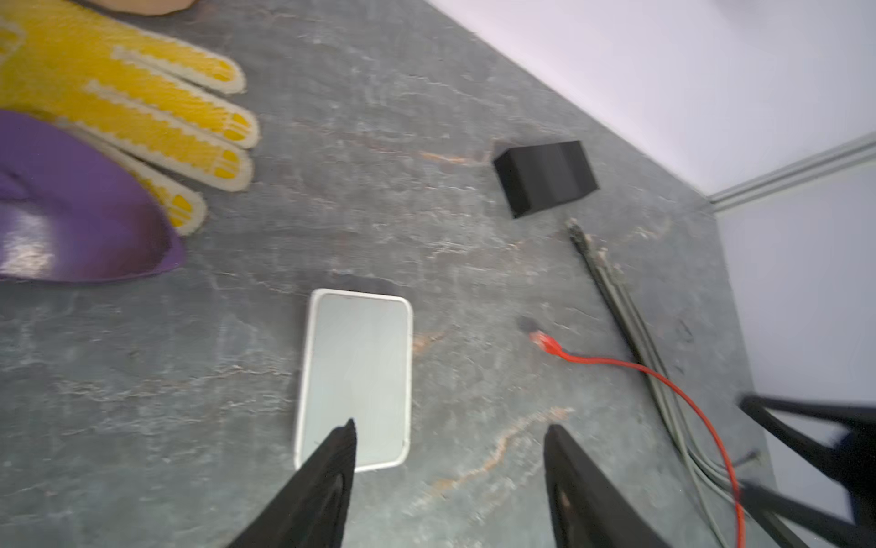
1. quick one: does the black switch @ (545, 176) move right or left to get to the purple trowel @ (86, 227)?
Left
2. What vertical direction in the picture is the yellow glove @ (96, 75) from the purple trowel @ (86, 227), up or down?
Up
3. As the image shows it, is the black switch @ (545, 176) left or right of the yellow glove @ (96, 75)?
Right
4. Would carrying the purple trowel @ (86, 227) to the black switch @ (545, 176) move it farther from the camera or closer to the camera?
Farther
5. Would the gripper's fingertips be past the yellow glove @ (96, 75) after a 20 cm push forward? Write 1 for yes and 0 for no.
1
